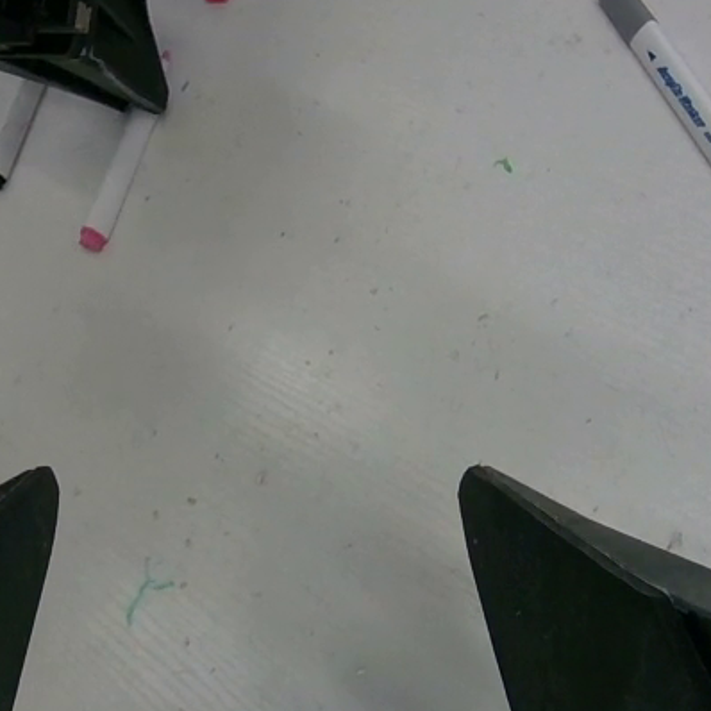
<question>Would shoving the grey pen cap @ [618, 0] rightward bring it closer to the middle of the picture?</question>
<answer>no</answer>
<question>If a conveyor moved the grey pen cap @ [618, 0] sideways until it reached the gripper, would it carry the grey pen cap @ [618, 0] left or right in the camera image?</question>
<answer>left</answer>
